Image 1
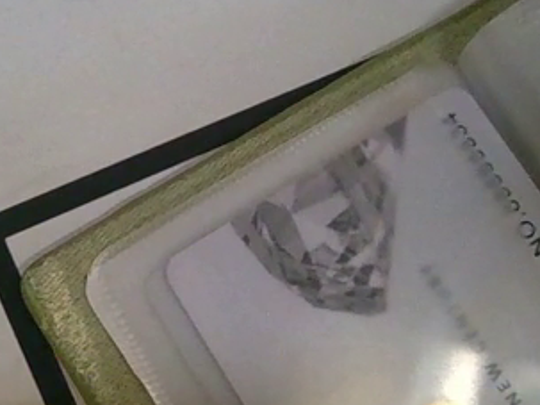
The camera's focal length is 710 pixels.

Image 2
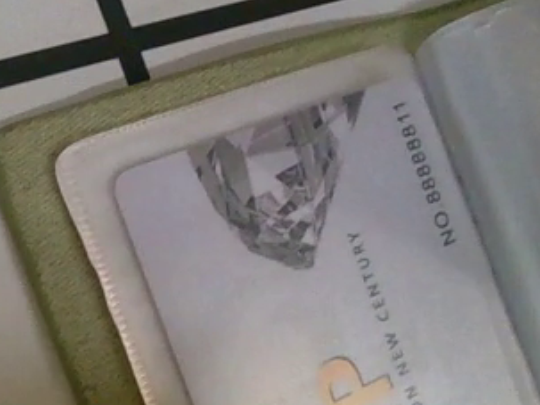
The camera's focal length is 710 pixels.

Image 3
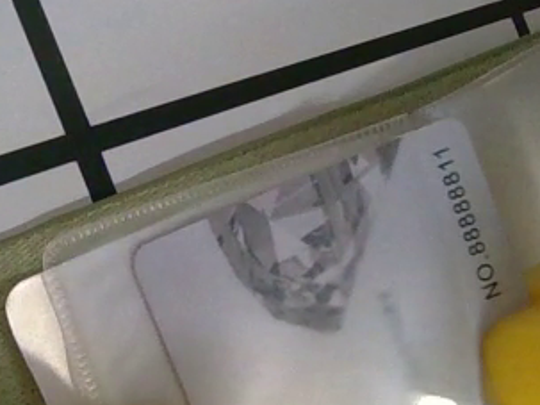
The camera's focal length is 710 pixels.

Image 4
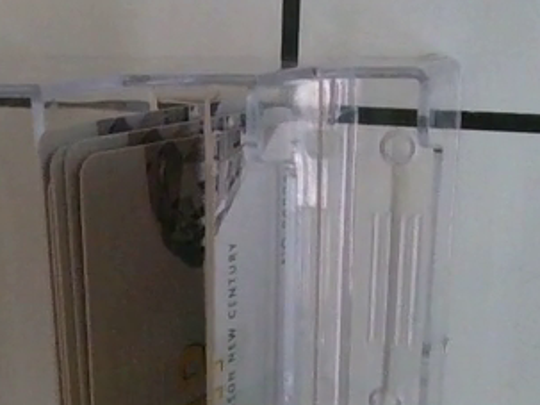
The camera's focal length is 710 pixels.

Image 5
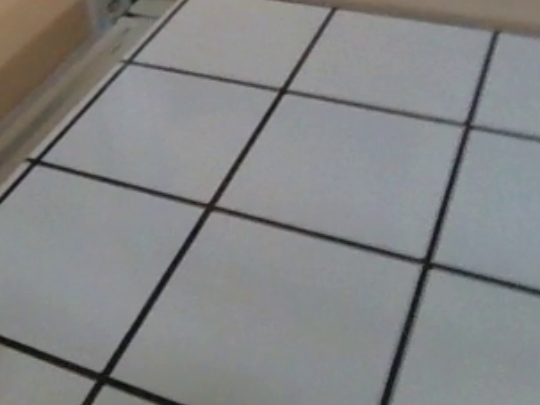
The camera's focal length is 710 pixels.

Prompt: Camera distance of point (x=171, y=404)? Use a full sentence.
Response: From the lens, point (x=171, y=404) is about 253 millimeters away.

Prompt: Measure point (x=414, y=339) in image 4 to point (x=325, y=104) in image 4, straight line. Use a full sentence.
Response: Measured point to point, point (x=414, y=339) in image 4 and point (x=325, y=104) in image 4 are 58 millimeters apart.

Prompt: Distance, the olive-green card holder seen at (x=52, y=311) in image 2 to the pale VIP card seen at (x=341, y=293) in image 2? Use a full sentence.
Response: The distance separating the olive-green card holder seen at (x=52, y=311) in image 2 and the pale VIP card seen at (x=341, y=293) in image 2 is roughly 42 millimeters.

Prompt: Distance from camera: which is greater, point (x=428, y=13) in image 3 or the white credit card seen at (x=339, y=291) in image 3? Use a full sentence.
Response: Of point (x=428, y=13) in image 3 and the white credit card seen at (x=339, y=291) in image 3, the more remote from the camera is point (x=428, y=13) in image 3.

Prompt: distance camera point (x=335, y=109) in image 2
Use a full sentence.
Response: Point (x=335, y=109) in image 2 sits 114 millimeters from the camera.

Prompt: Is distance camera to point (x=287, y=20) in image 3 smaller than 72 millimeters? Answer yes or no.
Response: no

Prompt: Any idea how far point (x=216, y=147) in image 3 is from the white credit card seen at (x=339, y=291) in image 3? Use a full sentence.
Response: Going straight from point (x=216, y=147) in image 3 to the white credit card seen at (x=339, y=291) in image 3 covers 29 millimeters.

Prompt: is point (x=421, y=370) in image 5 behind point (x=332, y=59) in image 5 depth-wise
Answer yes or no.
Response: no

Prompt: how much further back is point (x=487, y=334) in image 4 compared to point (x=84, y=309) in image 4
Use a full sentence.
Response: The camera's distance to point (x=487, y=334) in image 4 is greater than its distance to point (x=84, y=309) in image 4 by 66 millimeters.

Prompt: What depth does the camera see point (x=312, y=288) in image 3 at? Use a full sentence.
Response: Relative to the camera, point (x=312, y=288) in image 3 sits at a depth of 100 millimeters.

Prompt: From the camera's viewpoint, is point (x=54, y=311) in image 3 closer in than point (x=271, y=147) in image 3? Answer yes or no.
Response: yes

